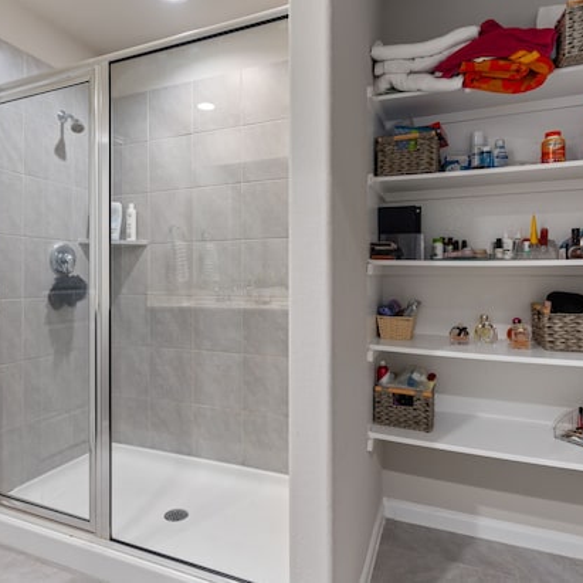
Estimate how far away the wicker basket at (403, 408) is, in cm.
176.0
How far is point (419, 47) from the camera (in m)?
1.61
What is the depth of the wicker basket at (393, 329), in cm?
184.3
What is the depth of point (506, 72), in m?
1.53
